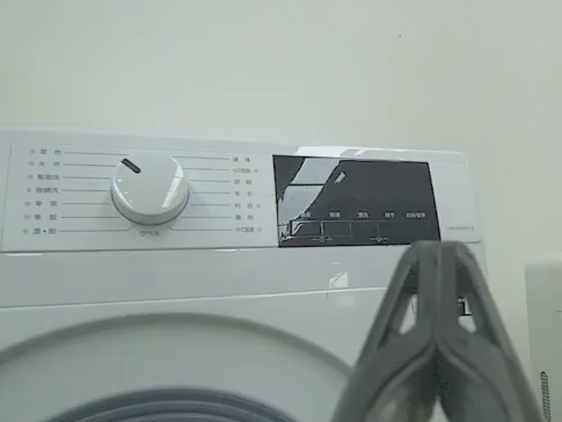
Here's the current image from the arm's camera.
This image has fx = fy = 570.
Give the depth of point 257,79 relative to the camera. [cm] From the lens, point 257,79 is about 97.4cm away.
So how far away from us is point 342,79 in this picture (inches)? Relative to the camera, point 342,79 sits at a depth of 39.1in.
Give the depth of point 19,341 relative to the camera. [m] In this image, the depth of point 19,341 is roughly 0.459m.
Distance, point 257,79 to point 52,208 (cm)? From point 257,79 to point 52,208 it is 54.5cm.
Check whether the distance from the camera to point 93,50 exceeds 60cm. Yes
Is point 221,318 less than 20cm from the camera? No
